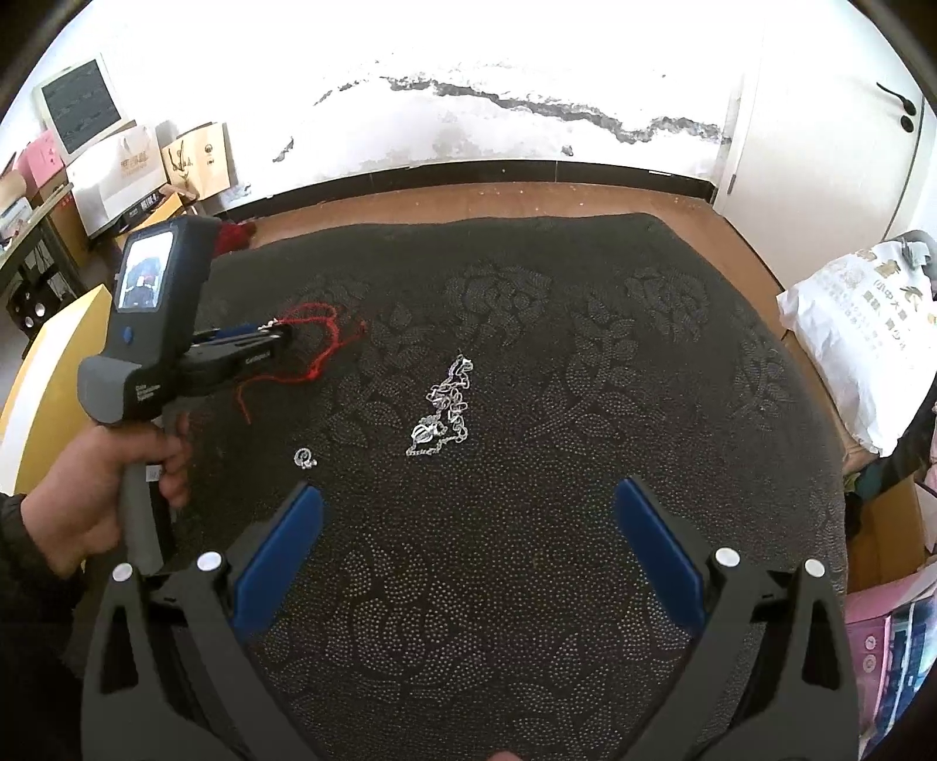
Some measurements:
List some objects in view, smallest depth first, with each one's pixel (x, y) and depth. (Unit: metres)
silver ring: [303, 459], 0.220 m
silver chain necklace: [447, 424], 0.230 m
red string bracelet: [325, 314], 0.299 m

